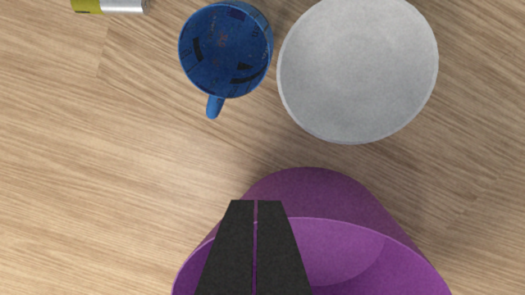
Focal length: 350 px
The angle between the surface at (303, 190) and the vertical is 15°.
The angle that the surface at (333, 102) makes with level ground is 31°.
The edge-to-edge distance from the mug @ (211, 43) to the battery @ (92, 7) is 2.0 inches.
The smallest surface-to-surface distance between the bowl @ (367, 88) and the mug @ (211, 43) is 0.2 inches.
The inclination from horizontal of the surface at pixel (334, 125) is 56°.
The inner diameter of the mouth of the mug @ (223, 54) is 2.7 inches.
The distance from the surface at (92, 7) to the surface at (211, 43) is 4.2 inches.
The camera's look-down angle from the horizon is 61°.
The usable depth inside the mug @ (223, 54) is 2.5 inches.
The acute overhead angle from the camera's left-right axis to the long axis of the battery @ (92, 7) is 1°.
